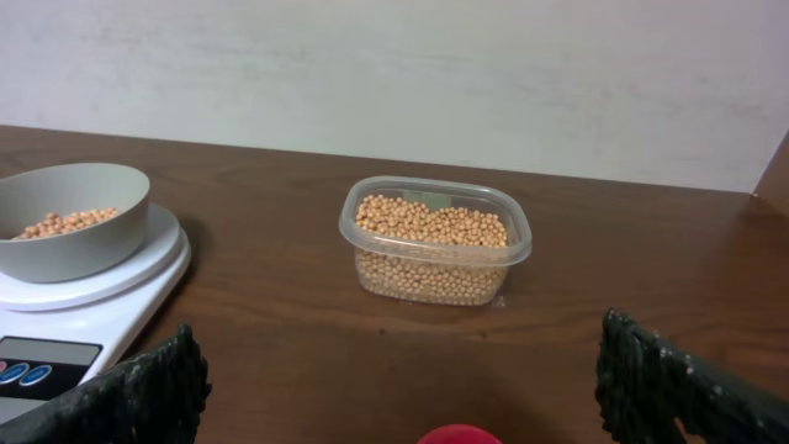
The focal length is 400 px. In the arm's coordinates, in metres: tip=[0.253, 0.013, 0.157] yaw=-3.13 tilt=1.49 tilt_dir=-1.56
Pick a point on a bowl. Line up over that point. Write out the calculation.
Bowl: pixel (64, 190)
Going straight down, the gripper lands: below the picture
Offset right in the picture ≈ -0.272 m
Offset up in the picture ≈ 0.238 m
Picture right, in the arm's axes = (cos(yaw), sin(yaw)) = (cos(-3.13), sin(-3.13)) = (-1.000, -0.012)
Picture up, in the arm's axes = (-sin(yaw), cos(yaw)) = (0.012, -1.000)
Move = offset right * picture right + offset up * picture up = -0.272 * (-1.000, -0.012) + 0.238 * (0.012, -1.000) = (0.275, -0.235) m
New position = tip + move = (0.253, 0.013) + (0.275, -0.235) = (0.528, -0.222) m
Distance to move = sqrt(0.275^2 + (-0.235)^2) = 0.362 m
Lined up to begin with (within 0.02 m)? 0.362 >= 0.02, so no
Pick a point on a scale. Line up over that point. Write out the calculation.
Scale: pixel (72, 322)
Going straight down, the gripper lands: below the picture
Offset right in the picture ≈ -0.211 m
Offset up in the picture ≈ 0.137 m
Picture right, in the arm's axes = (cos(yaw), sin(yaw)) = (cos(-3.13), sin(-3.13)) = (-1.000, -0.012)
Picture up, in the arm's axes = (-sin(yaw), cos(yaw)) = (0.012, -1.000)
Move = offset right * picture right + offset up * picture up = -0.211 * (-1.000, -0.012) + 0.137 * (0.012, -1.000) = (0.213, -0.134) m
New position = tip + move = (0.253, 0.013) + (0.213, -0.134) = (0.466, -0.121) m
Distance to move = sqrt(0.213^2 + (-0.134)^2) = 0.252 m
Lined up to begin with (within 0.02 m)? 0.252 >= 0.02, so no
